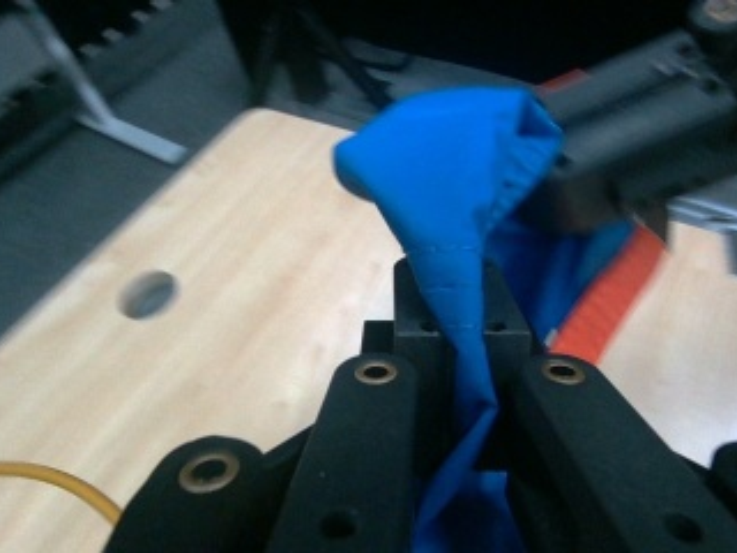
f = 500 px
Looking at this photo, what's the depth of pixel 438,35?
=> 143.3 centimeters
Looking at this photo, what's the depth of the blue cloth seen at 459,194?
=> 7.8 centimeters
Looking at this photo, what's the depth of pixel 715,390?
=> 31.0 centimeters
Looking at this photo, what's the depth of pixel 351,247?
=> 43.2 centimeters
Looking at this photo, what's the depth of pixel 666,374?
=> 32.2 centimeters
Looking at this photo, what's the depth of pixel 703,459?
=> 28.6 centimeters
